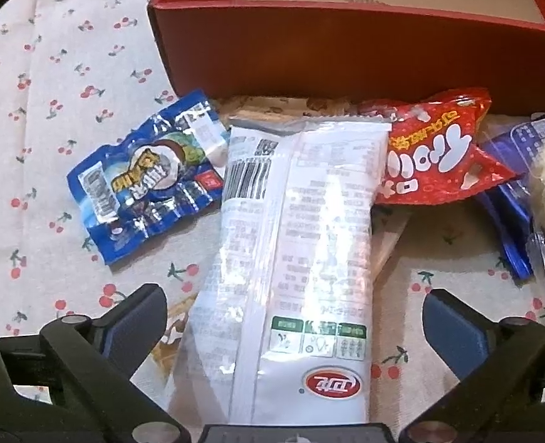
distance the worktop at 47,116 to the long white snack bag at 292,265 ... 21cm
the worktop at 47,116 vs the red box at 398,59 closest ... The red box
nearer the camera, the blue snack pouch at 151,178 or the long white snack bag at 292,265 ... The long white snack bag
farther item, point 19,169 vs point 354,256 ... Point 19,169
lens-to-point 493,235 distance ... 22cm
